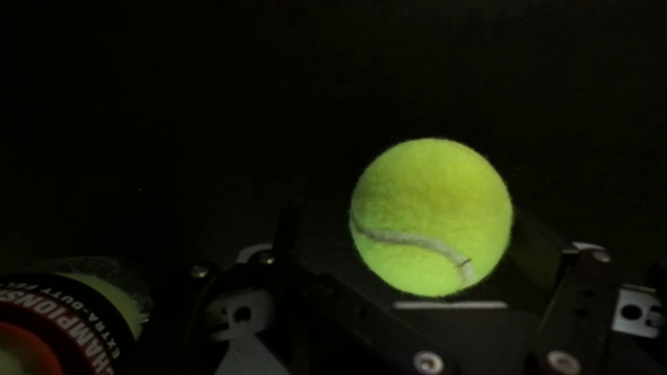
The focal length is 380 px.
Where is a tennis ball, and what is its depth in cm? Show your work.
Position in the image: (431, 207)
Endpoints: (381, 154), (480, 280)
Size in pixels = √((480 − 381)² + (280 − 154)²) = 160 px
Actual size ≈ 6.3 cm
Depth = focal length × actual size ÷ size in pixels = 380 × 6.3 ÷ 160 = 15.0 cm
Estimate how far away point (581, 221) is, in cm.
21.3
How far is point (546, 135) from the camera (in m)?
0.208
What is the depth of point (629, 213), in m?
0.214
